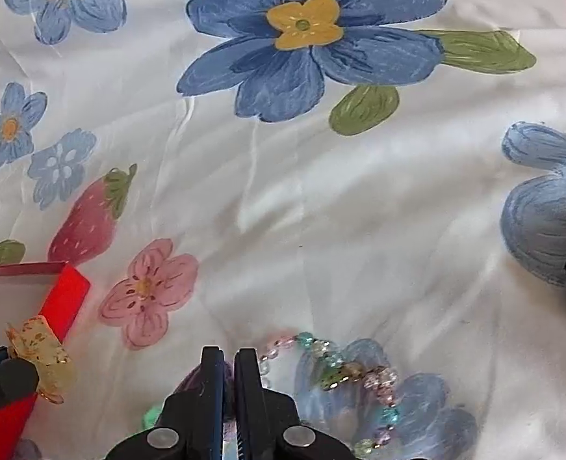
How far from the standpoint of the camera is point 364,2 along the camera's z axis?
345 mm

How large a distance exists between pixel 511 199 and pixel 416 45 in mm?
183

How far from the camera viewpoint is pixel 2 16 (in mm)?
375

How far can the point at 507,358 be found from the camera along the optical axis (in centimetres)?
14.2

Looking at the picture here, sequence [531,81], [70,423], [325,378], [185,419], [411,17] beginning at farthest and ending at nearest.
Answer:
[411,17]
[531,81]
[70,423]
[325,378]
[185,419]

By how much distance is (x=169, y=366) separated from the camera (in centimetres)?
20.3

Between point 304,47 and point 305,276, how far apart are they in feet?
0.824

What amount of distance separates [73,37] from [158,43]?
115 mm

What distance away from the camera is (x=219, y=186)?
0.273 meters

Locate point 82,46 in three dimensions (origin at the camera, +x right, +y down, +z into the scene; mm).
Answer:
(-241, -236, 418)

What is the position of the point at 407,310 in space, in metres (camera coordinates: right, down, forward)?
(0.057, 0.035, 0.175)

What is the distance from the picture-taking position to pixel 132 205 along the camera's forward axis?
30.7cm

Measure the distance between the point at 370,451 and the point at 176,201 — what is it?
21.4cm

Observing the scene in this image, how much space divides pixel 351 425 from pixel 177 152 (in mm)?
254

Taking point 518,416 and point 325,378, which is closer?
point 518,416

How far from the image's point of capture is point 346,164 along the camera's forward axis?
0.244 metres

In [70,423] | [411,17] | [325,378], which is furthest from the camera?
[411,17]

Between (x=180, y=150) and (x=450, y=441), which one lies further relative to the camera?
(x=180, y=150)

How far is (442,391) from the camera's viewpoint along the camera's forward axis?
0.147 m

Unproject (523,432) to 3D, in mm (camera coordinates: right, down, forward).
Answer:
(98, 75, 122)

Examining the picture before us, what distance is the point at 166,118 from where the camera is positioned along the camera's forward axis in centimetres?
36.8

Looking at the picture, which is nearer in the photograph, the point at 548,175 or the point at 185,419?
the point at 185,419

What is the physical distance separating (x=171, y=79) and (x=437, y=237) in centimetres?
34.2
